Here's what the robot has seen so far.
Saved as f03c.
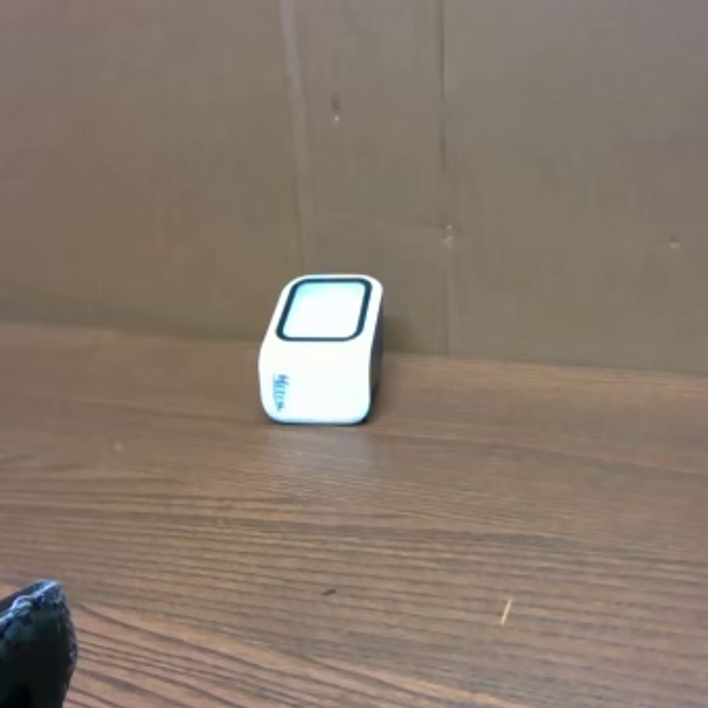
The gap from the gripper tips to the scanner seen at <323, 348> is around 44 centimeters.
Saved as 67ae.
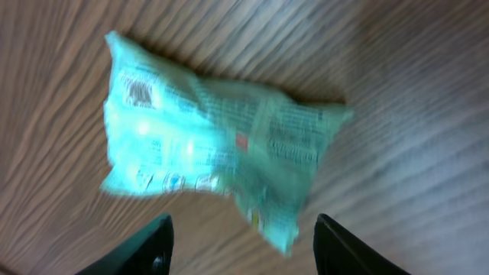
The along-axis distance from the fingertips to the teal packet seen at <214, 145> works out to 4 centimeters.
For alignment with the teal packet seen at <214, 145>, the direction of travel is left.
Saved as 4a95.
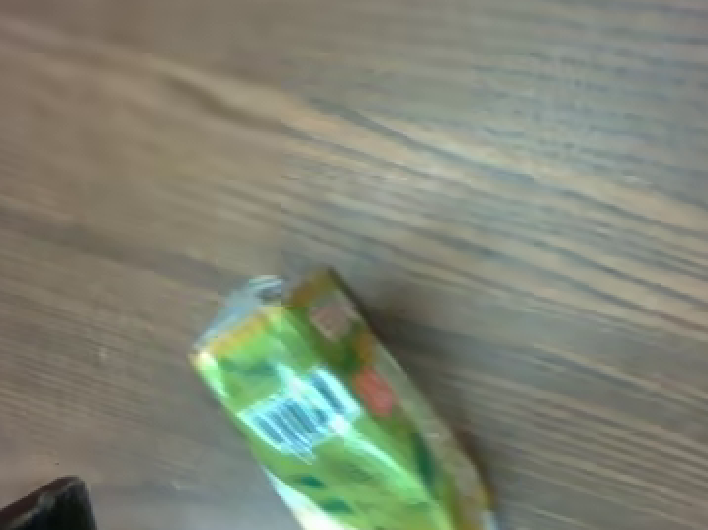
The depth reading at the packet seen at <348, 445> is 19 centimeters.
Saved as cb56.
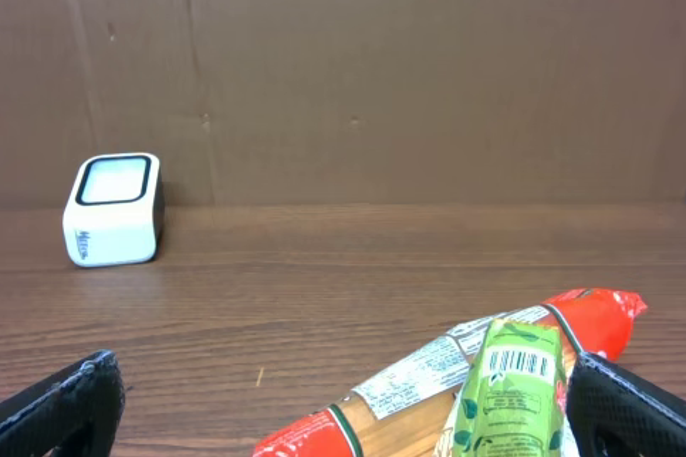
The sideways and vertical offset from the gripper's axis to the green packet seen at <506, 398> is 8 centimeters right and 10 centimeters down.
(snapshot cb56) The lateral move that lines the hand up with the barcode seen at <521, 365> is 9 centimeters right.
